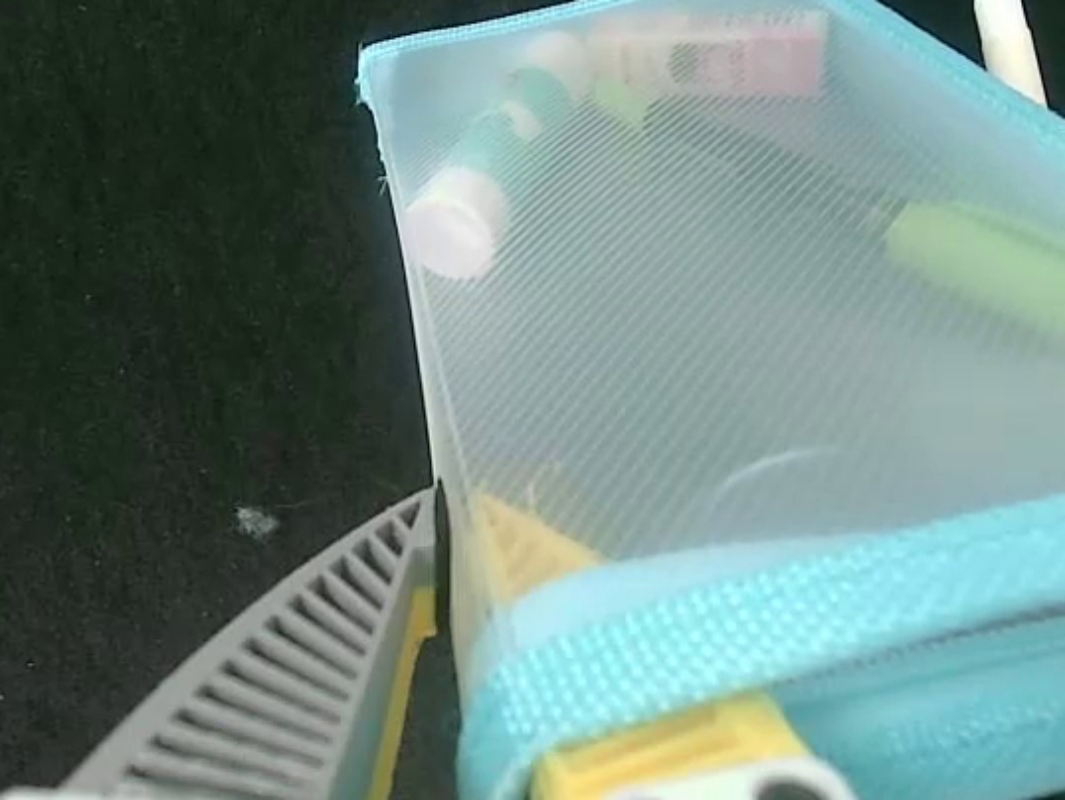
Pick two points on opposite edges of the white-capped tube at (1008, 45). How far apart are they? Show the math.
True size ≈ 1.7 cm
Endpoints: (982, 51), (1032, 40)
Size in the image = sqrt((1032 - 982)^2 + (51 - 40)^2) = 51 px
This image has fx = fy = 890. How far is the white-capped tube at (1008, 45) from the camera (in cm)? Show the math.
Distance = focal length * true size / size in the image = 890 * 1.7 / 51 = 29.7 cm
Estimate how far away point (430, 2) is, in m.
0.344
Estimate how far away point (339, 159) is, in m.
0.340
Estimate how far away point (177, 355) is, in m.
0.334
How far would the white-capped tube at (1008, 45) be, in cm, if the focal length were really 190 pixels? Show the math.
Distance = focal length * true size / size in the image = 190 * 1.7 / 51 = 6.3 cm
